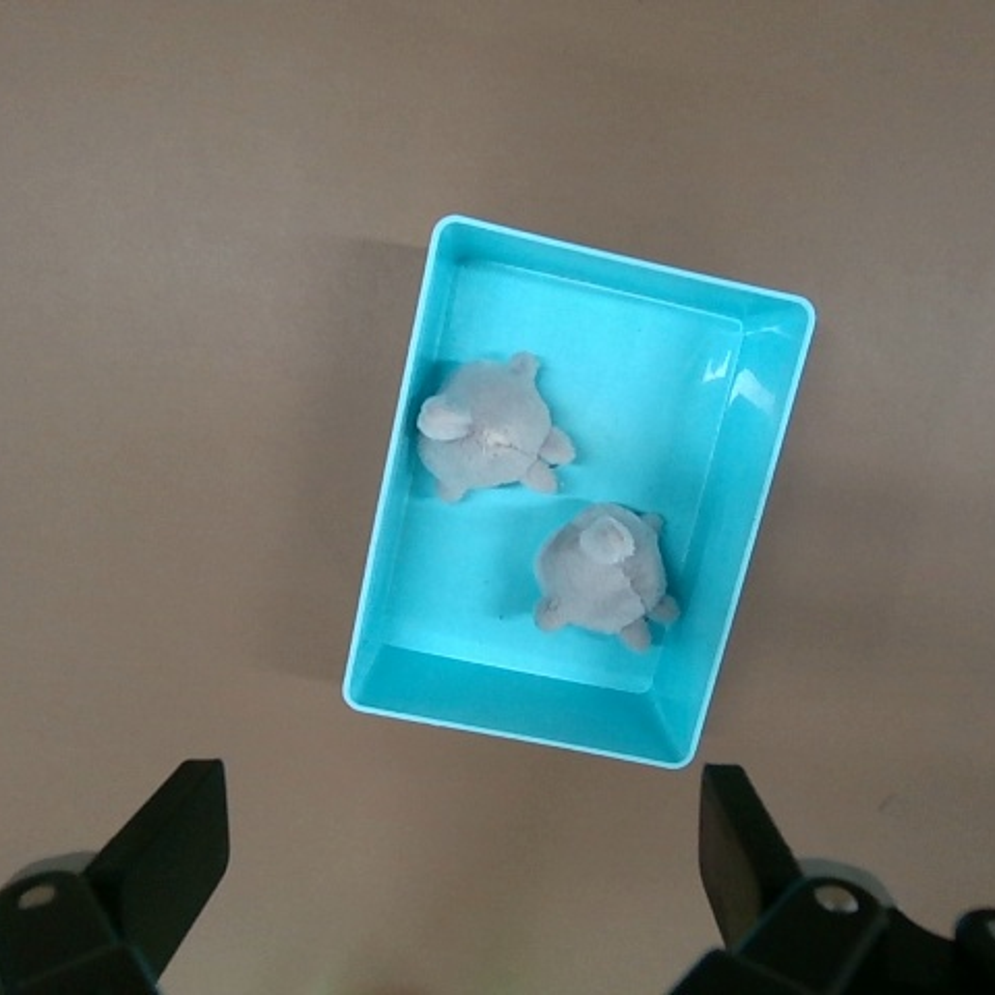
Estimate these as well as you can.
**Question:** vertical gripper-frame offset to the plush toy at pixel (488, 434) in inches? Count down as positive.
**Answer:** -3.0

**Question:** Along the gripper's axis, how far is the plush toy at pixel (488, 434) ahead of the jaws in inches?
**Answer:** 14.7

